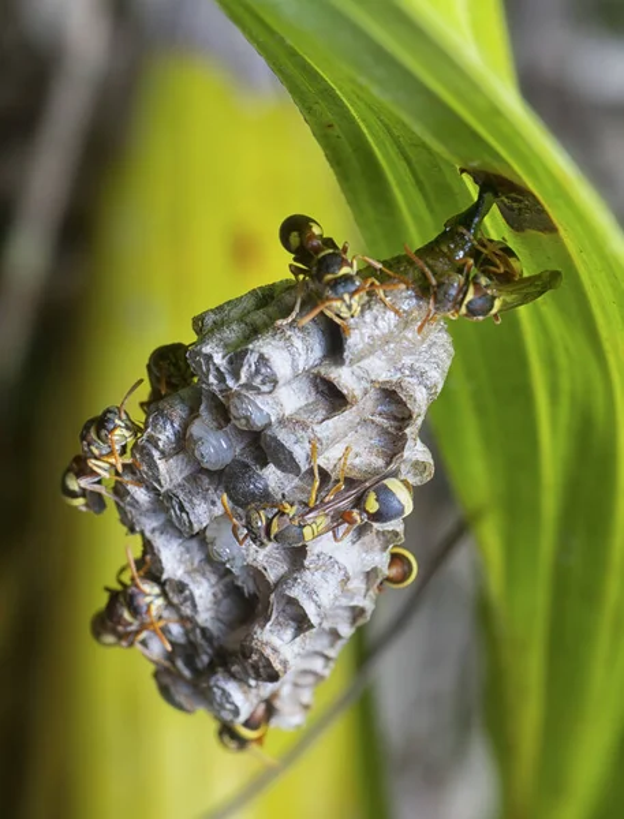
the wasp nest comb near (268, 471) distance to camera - 10.7 cm.
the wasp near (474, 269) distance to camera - 10.4 cm.
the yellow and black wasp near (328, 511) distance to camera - 10.9 cm.
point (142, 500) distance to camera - 11.5 cm.
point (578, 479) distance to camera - 13.8 cm.
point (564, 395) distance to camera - 12.5 cm.
